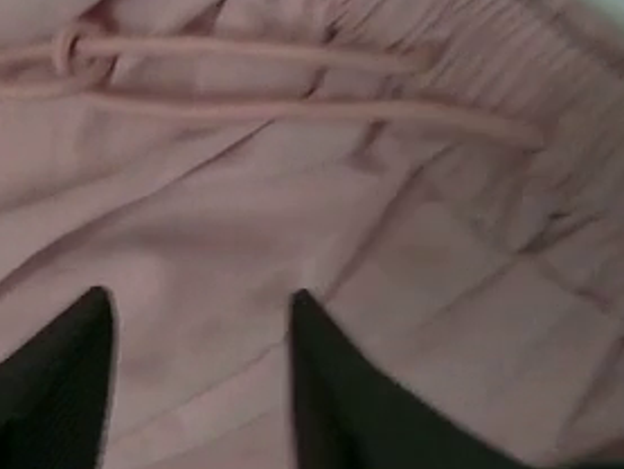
1. closest to cam between the surface at (16, 301) and the surface at (393, 86)?
surface at (393, 86)
2. How far apart, point to point, are the surface at (462, 145) and the surface at (593, 289)? Give it in m. Digits only.
0.054
3. From the camera, how far is the surface at (564, 75)? Give it in m. Digits only.
0.220
4. Between the surface at (323, 3) and the surface at (233, 64), what's the distance? Give it in m. Digits only.
0.029
5. depth from camera for the surface at (323, 3)
Give it in m. Digits only.
0.226
6. Check: the surface at (462, 145) nearer than 0.5 m to camera?
yes
